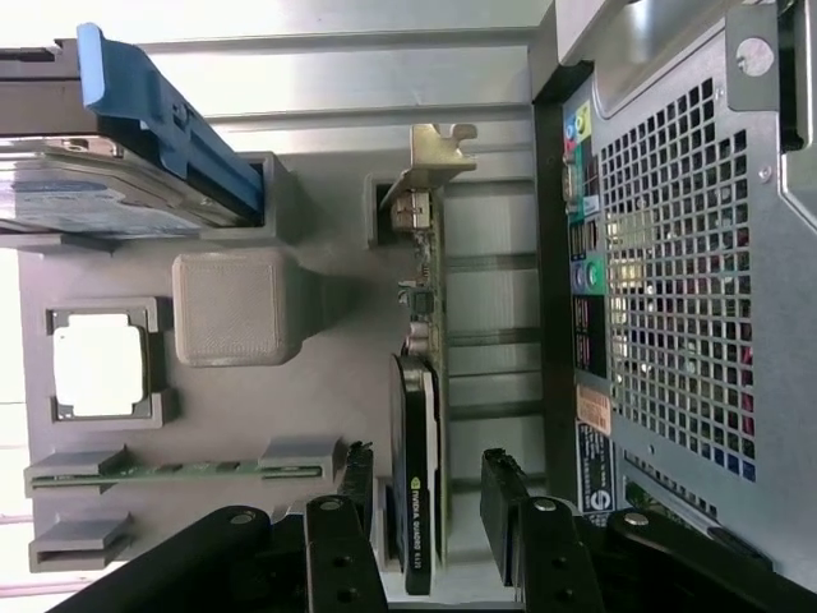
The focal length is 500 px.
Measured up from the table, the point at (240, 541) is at seventeen centimetres.
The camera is twenty-seven centimetres above the table.
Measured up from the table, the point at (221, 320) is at fourteen centimetres.
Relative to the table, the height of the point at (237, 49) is zero centimetres.
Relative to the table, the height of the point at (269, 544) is seventeen centimetres.
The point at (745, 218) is fourteen centimetres above the table.
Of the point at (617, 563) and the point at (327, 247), the point at (327, 247) is lower.
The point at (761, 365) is fourteen centimetres above the table.
